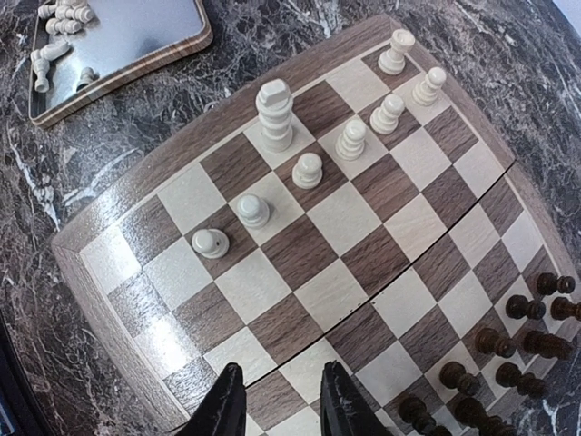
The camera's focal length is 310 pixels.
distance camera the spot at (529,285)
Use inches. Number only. 6.3
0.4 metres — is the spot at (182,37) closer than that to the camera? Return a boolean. true
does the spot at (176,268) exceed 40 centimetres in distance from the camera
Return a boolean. false
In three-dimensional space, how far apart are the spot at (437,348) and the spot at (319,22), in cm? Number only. 24.7
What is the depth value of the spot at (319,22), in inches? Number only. 8.4
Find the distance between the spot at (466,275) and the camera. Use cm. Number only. 16.0
